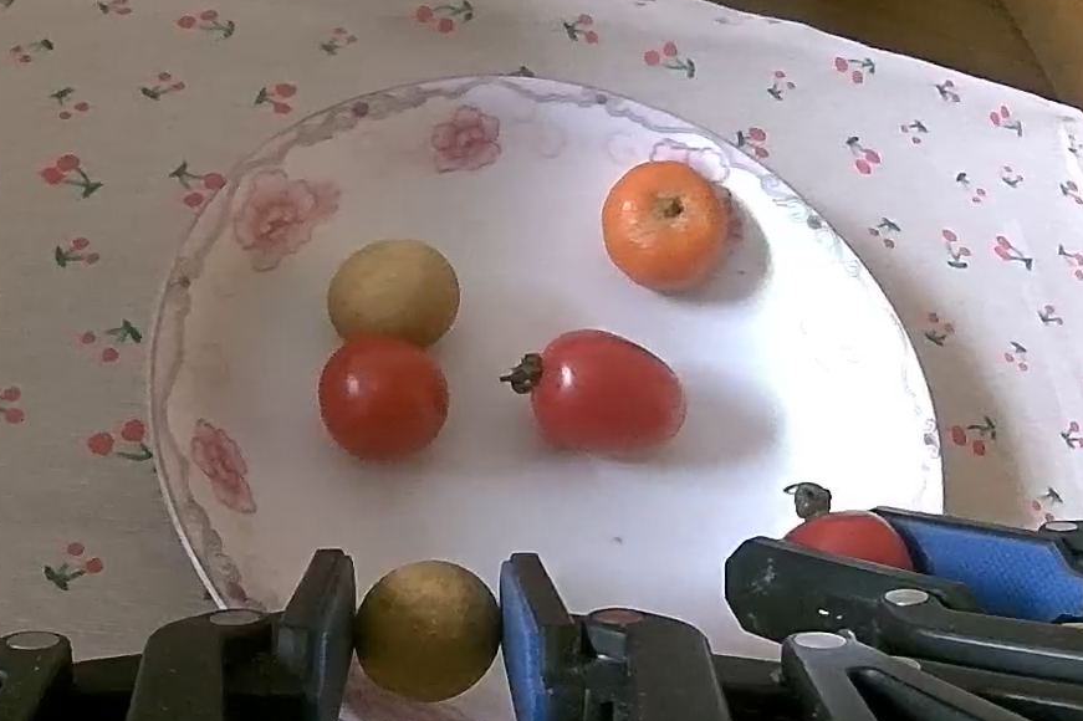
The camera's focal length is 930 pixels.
Sweeping the gripper from the image's right edge toward its left edge, which object does it meet first, the round red tomato at (379, 389) or the small orange at (663, 215)? the small orange
Treating the picture as a map oriented with south at the top, which is further south: the small orange at (663, 215) or the round red tomato at (379, 389)? the small orange
In the camera view, does sliding the round red tomato at (379, 389) toward the small orange at (663, 215) mean moving it left or right? right
